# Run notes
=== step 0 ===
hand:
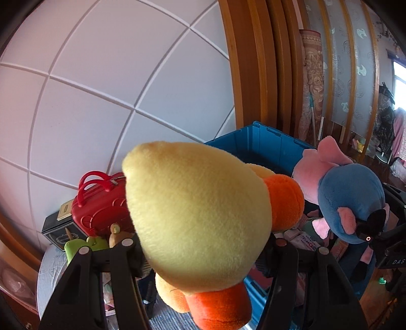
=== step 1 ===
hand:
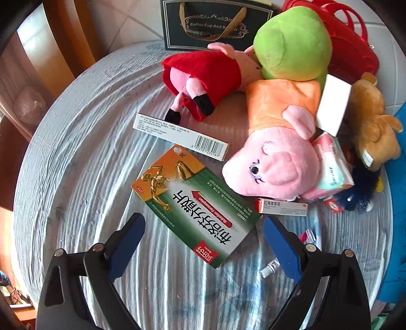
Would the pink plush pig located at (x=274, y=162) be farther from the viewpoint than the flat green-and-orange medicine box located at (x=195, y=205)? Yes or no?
No

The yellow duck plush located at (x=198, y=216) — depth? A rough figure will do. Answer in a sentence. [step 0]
The yellow duck plush located at (x=198, y=216) appears at a camera distance of 6 cm.

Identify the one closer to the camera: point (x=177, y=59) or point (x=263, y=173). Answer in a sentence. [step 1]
Weighing point (x=177, y=59) against point (x=263, y=173) for camera distance, the nearer is point (x=263, y=173).

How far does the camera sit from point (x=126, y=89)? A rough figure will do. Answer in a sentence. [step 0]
Point (x=126, y=89) has a depth from the camera of 47 cm.

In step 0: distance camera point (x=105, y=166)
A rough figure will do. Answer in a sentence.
The depth of point (x=105, y=166) is 58 cm.

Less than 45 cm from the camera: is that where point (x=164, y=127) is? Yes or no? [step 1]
Yes

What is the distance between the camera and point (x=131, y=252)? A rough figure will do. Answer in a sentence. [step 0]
The camera's distance to point (x=131, y=252) comes out to 7 cm.

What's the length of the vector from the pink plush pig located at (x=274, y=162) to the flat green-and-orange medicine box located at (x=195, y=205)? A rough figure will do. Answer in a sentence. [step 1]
The real-world distance between the pink plush pig located at (x=274, y=162) and the flat green-and-orange medicine box located at (x=195, y=205) is approximately 10 cm.

